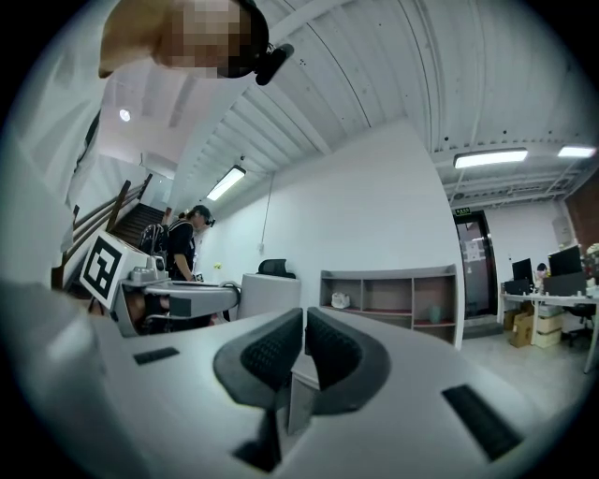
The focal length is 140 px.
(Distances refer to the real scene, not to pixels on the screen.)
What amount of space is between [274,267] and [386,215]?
108.8 cm

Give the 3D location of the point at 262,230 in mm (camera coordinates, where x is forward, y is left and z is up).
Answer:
(1927, 542, 116)

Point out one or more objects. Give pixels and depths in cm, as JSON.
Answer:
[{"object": "shelf", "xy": [388, 298], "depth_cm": 82.1}]

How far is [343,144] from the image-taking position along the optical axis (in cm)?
144.9

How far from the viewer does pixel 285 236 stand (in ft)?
5.235

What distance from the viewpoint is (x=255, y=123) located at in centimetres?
138.6

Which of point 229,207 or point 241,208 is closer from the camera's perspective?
point 241,208

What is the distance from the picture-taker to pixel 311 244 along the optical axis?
4.426 ft

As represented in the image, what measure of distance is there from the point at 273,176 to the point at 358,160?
1.390 metres

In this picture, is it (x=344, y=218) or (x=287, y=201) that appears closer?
(x=344, y=218)

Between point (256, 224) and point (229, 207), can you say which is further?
point (229, 207)

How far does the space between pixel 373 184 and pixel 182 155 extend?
2.480m

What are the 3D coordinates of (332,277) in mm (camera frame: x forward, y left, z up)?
(1005, -230, -283)

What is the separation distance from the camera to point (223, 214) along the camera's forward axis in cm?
321.0

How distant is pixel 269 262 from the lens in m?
1.449

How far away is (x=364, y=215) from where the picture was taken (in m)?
1.098

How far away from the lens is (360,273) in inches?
38.77

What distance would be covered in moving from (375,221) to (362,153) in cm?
76.7
